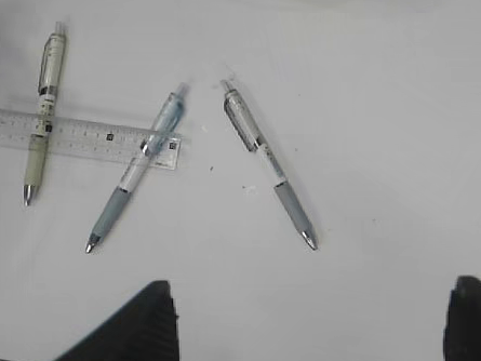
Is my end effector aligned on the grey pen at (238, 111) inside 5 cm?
No.

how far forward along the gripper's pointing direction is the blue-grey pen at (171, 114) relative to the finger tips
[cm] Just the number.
30.4

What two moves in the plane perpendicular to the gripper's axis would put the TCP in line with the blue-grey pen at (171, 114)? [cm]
10.1 to the left, 4.9 down

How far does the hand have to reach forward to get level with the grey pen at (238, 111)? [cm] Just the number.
29.6

